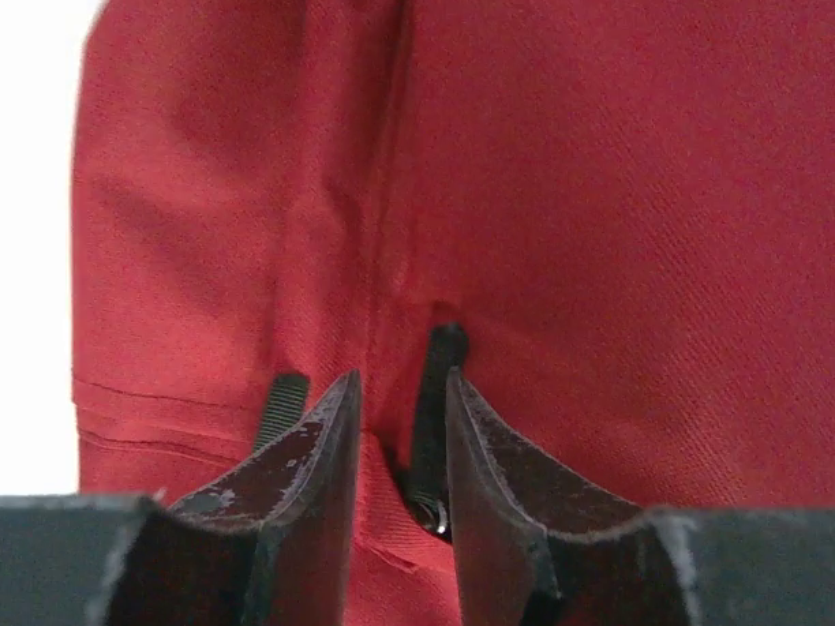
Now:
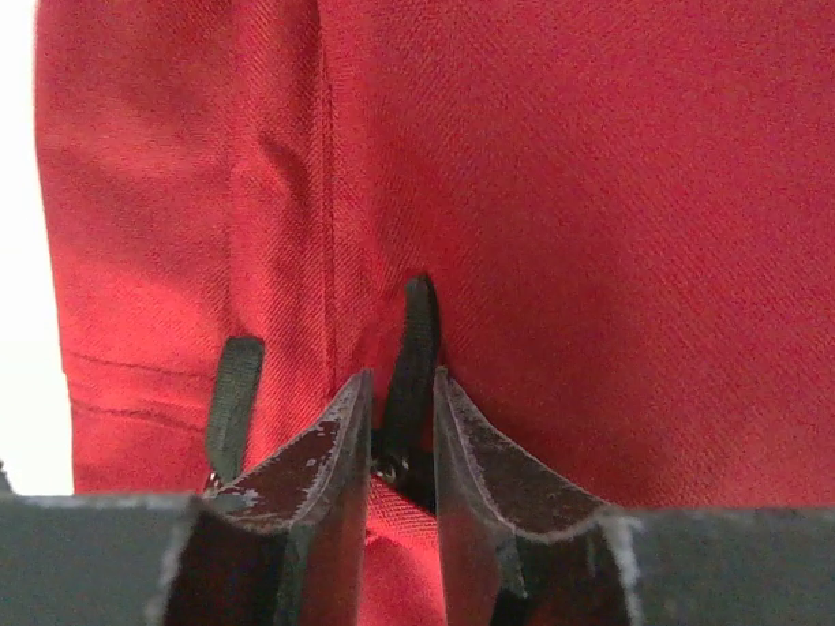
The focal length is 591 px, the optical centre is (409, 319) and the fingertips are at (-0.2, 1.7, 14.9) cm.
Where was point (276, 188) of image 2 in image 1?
[329, 227]
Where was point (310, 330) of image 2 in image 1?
[354, 366]
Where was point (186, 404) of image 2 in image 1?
[212, 434]
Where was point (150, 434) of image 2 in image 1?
[170, 464]
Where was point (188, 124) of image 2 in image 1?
[242, 156]
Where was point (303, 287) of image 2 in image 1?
[349, 324]
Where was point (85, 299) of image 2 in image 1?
[107, 328]
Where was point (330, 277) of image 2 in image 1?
[375, 316]
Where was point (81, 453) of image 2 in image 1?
[89, 483]
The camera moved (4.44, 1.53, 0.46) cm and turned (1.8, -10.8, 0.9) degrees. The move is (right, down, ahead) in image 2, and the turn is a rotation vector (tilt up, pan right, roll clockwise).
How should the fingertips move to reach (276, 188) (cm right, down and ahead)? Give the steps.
Match in image 1: (329, 227)
Lens distortion: small
Without the rotation = (329, 227) rotated by (-1.8, 10.8, -0.9) degrees = (440, 247)
Parallax in x = 440 − 276 = 164 px
Pixels from centre = 440 − 409 = 31 px
Depth = (focal length × move right − pixels from centre × move ahead) ÷ parallax = (591 × 4.44 − 31 × 0.46) ÷ 164 = (2624.04 − 14.26) ÷ 164 = 2609.78 ÷ 164 = 15.9 cm
Right of the camera = (x − centre x) × depth ÷ focal length = (276 − 409) × 15.9 ÷ 591 = -3.6 cm
Down from the camera = (y − centre y) × depth ÷ focal length = (188 − 319) × 15.9 ÷ 591 = -3.5 cm
From the fingertips = (right, down, depth) − fingertips = (-3.6, -3.5, 15.9) − (-0.2, 1.7, 14.9) = (-3.4, -5.2, 1.0) cm
If I closed now, would that point be between the fingertips? no
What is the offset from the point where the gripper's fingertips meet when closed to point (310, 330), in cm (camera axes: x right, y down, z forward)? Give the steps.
Match in image 1: (354, 366)
Lens distortion: small
Without the rotation = (354, 366) rotated by (-1.8, 10.8, -0.9) degrees = (467, 385)
Parallax in x = 467 − 310 = 157 px
Pixels from centre = 467 − 409 = 58 px
Depth = (focal length × move right − pixels from centre × move ahead) ÷ parallax = (591 × 4.44 − 58 × 0.46) ÷ 157 = (2624.04 − 26.68) ÷ 157 = 2597.36 ÷ 157 = 16.5 cm
Right of the camera = (x − centre x) × depth ÷ focal length = (310 − 409) × 16.5 ÷ 591 = -2.8 cm
Down from the camera = (y − centre y) × depth ÷ focal length = (330 − 319) × 16.5 ÷ 591 = 0.3 cm
From the fingertips = (right, down, depth) − fingertips = (-2.8, 0.3, 16.5) − (-0.2, 1.7, 14.9) = (-2.6, -1.4, 1.6) cm
If I closed now, would that point be between the fingertips? no
